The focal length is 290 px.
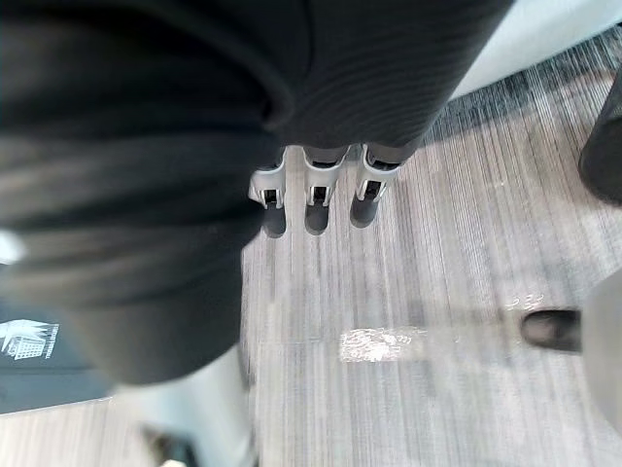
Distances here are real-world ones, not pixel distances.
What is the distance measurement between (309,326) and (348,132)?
619 mm

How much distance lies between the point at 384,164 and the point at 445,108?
629mm

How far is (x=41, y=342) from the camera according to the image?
2.049 feet

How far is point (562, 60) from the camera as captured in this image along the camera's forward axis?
535 mm

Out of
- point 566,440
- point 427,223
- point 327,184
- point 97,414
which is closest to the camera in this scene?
point 327,184

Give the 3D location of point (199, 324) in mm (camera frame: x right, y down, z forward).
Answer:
(-23, 18, 65)

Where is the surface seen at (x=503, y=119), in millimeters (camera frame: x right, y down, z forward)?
(392, -244, 565)

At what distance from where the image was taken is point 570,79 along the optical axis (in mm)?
523

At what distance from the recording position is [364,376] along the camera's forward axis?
570mm

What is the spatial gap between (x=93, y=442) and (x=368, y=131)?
49.65 inches

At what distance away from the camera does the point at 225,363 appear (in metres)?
0.07

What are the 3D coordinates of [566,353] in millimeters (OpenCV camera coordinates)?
(404, 166, 441)

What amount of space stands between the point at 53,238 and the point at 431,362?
0.59 m

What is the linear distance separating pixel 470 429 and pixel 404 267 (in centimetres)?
28.9

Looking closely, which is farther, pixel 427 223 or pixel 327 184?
pixel 427 223

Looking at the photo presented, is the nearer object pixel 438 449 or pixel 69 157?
pixel 69 157

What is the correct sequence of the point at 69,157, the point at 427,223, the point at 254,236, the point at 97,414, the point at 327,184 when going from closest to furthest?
1. the point at 69,157
2. the point at 254,236
3. the point at 327,184
4. the point at 427,223
5. the point at 97,414

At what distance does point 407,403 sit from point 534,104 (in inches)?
23.67

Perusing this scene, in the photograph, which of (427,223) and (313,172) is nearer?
(313,172)

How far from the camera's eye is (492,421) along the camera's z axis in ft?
1.52

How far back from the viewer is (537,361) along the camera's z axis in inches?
17.92

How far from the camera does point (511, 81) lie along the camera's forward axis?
22.54 inches

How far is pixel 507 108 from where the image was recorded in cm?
56.7
